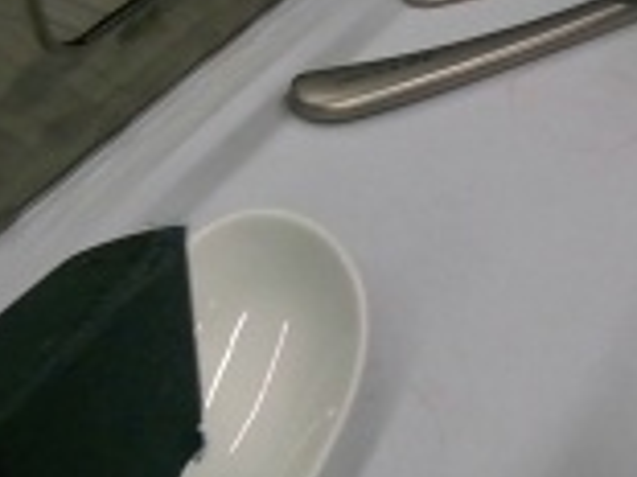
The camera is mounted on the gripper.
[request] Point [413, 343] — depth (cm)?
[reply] 19.0 centimetres
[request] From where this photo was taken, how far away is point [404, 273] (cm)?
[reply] 20.3 centimetres
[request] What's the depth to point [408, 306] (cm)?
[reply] 19.7 centimetres
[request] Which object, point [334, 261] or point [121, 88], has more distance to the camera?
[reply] point [121, 88]
